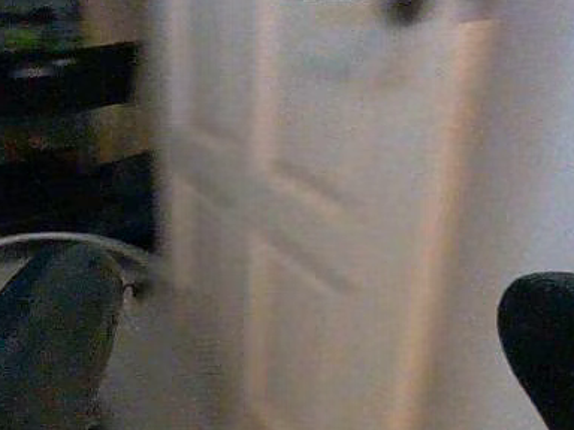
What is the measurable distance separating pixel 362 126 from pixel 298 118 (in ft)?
0.395

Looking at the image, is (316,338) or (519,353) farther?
(316,338)

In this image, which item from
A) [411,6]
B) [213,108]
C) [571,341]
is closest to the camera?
[571,341]

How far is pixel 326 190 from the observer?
2.212 ft

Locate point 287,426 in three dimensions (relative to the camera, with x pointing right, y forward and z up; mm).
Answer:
(1, 863, -304)

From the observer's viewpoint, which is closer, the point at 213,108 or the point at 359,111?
the point at 359,111

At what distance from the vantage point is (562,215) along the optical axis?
0.556 meters

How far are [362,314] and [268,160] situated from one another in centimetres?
23.9

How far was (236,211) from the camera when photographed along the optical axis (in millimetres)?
882

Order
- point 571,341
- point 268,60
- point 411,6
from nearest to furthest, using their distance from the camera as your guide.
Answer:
point 571,341 < point 411,6 < point 268,60

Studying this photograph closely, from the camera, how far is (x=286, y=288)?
797 mm

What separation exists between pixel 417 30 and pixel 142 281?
41.5 centimetres

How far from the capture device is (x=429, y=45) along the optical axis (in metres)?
0.507

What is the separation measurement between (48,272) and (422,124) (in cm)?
47.5

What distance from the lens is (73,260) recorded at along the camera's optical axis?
3.70 inches

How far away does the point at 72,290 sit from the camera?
0.087 m

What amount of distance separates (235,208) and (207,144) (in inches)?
4.60

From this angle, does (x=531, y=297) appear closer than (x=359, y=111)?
Yes

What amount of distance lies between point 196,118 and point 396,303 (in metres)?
0.487

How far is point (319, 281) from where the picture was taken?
2.372 feet

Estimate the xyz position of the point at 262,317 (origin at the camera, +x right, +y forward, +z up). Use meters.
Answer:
(-0.036, 0.874, -0.148)

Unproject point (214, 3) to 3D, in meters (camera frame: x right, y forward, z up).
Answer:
(-0.100, 0.838, 0.288)

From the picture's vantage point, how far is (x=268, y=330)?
0.868 metres
